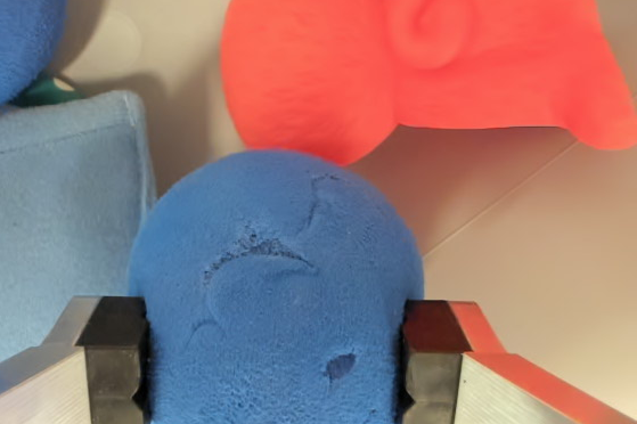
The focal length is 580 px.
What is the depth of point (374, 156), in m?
0.15
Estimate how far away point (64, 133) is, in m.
0.13
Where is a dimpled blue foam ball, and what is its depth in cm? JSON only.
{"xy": [275, 299], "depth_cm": 9.2}
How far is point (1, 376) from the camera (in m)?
0.08
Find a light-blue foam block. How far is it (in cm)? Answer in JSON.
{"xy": [16, 229], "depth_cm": 12.0}
